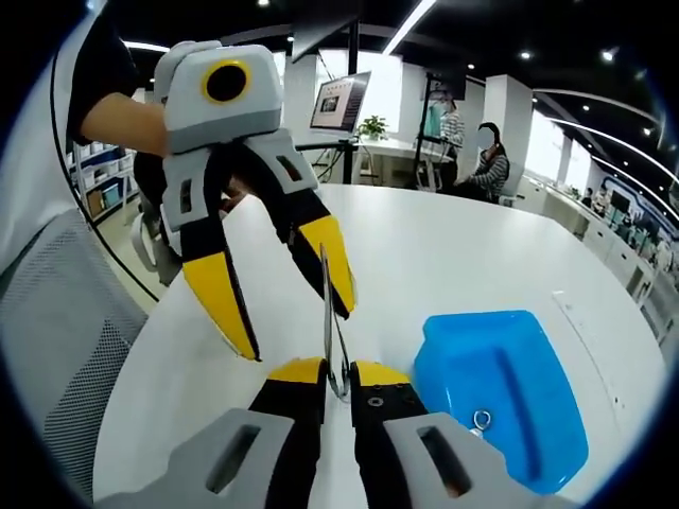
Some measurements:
between the spot at pixel (260, 337) and the spot at pixel (447, 253) which is further from camera
A: the spot at pixel (260, 337) B: the spot at pixel (447, 253)
-> B: the spot at pixel (447, 253)
Estimate how far from the lens the lit monitor screen @ (342, 98) is.
A: 1059 millimeters B: 376 millimeters C: 631 millimeters D: 224 millimeters
-> C: 631 millimeters
Could you work out the distance between the lit monitor screen @ (342, 98) and the spot at pixel (447, 253)?
A: 247 millimeters B: 153 millimeters C: 401 millimeters D: 648 millimeters
-> D: 648 millimeters
Is the spot at pixel (152, 230) or is the spot at pixel (395, 328) the farther one from the camera?
A: the spot at pixel (152, 230) B: the spot at pixel (395, 328)
-> A: the spot at pixel (152, 230)
What distance separates the spot at pixel (504, 334) from the camera?
A: 342 millimeters B: 161 millimeters
-> B: 161 millimeters
Work out how far the spot at pixel (246, 271) is from the camera's viewpoint.
A: 262 millimeters B: 125 millimeters
-> A: 262 millimeters
What's the depth to the spot at pixel (311, 126)?
A: 375 millimeters B: 815 millimeters
-> B: 815 millimeters
